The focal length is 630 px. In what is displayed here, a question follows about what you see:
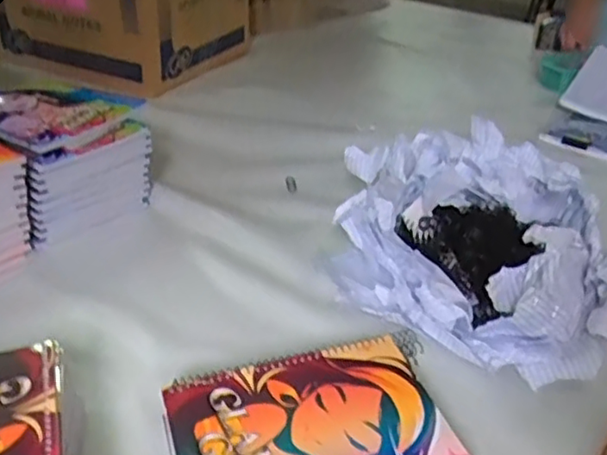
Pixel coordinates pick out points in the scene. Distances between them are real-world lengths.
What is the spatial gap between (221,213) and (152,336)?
0.715ft

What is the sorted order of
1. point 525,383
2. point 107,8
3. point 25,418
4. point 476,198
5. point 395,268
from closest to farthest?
1. point 25,418
2. point 525,383
3. point 395,268
4. point 476,198
5. point 107,8

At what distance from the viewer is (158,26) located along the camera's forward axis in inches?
42.22

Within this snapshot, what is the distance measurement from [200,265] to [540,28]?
43.65 inches

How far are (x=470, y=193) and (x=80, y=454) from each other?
47.9 centimetres

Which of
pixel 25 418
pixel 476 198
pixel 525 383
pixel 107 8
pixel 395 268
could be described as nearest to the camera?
pixel 25 418

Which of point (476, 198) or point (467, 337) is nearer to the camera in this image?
point (467, 337)

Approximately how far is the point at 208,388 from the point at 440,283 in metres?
0.240

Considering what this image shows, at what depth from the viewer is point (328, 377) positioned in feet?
1.653

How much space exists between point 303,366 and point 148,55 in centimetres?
77.0

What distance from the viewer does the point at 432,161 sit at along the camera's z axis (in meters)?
0.714

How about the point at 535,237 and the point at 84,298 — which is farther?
the point at 84,298

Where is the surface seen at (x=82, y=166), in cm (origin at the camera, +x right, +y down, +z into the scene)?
(-25.4, -7.0, 71.6)

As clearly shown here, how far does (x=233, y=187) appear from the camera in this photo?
2.824ft

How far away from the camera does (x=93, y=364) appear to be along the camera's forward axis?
0.582 metres

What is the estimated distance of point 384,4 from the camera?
205.2cm

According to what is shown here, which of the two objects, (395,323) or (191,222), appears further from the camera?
(191,222)

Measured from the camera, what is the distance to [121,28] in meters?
1.090

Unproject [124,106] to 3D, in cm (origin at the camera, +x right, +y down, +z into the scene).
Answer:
(-22.5, -15.2, 78.7)

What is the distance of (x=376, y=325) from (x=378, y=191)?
0.451 ft

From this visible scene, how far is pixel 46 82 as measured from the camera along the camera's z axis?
4.065ft

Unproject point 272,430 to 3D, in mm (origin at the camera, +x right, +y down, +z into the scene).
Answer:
(-23, 147, 455)

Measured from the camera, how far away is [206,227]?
0.768 metres
